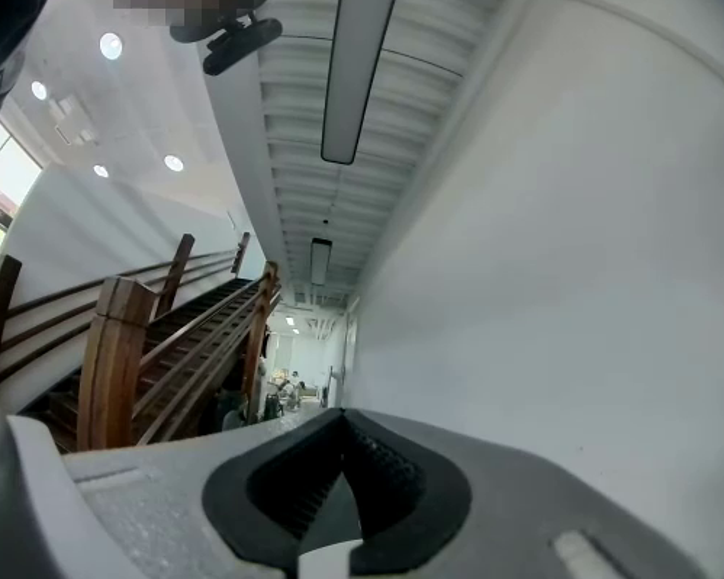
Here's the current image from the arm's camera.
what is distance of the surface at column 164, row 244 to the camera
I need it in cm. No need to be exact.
234 centimeters
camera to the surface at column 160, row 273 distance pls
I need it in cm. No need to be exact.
233 centimeters
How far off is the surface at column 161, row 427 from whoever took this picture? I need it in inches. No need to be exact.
39 inches
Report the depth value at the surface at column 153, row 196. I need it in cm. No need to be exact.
191 centimeters
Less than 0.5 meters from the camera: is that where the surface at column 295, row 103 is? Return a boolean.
false
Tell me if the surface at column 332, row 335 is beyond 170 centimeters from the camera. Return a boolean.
true
